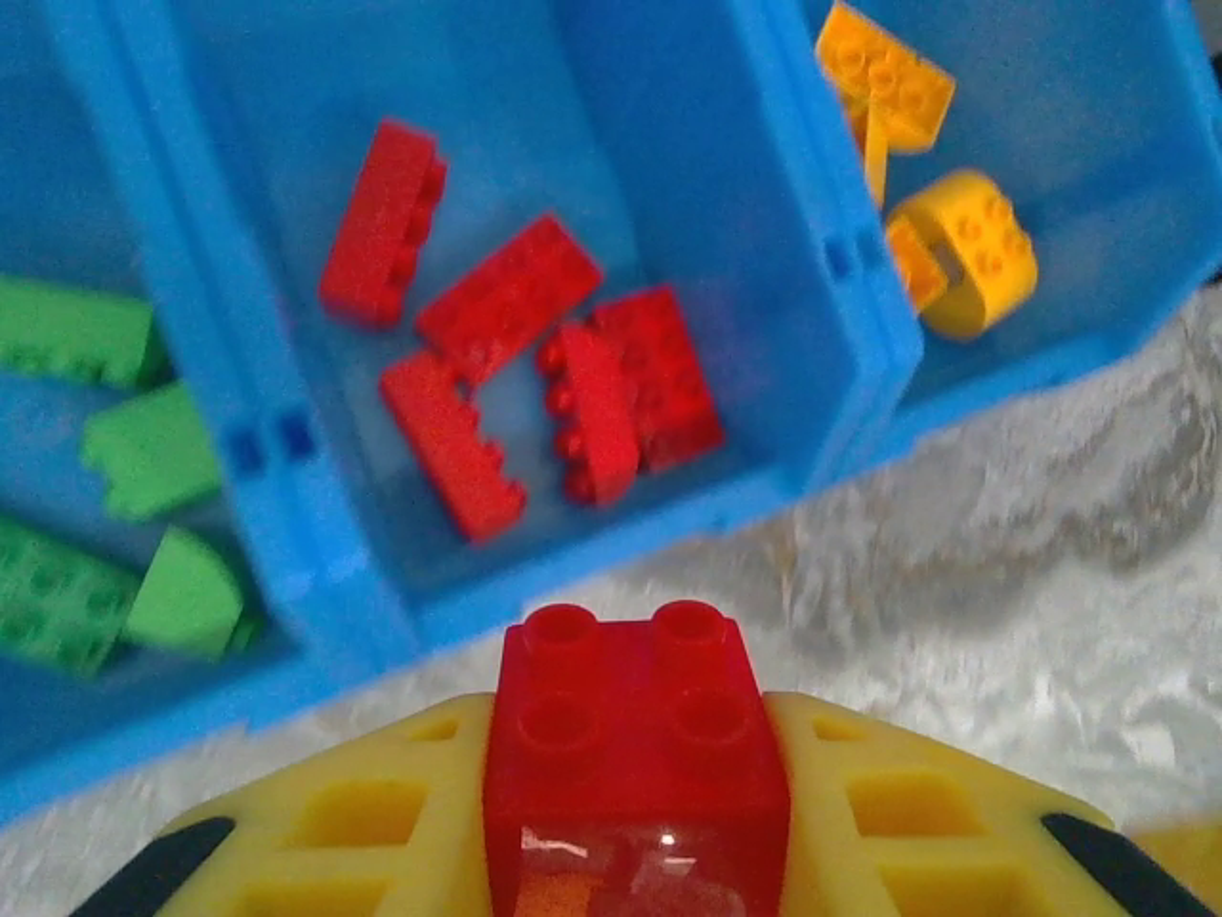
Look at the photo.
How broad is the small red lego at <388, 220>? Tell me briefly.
1.0 inches

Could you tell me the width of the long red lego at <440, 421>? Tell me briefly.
About 0.8 inches across.

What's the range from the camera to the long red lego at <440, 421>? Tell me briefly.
About 9.6 inches from the camera.

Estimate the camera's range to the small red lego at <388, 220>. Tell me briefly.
I'd estimate 9.6 inches.

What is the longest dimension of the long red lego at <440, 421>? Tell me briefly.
Approximately 2.5 inches.

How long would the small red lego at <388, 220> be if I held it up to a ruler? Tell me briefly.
I make the small red lego at <388, 220> about 2.6 inches.

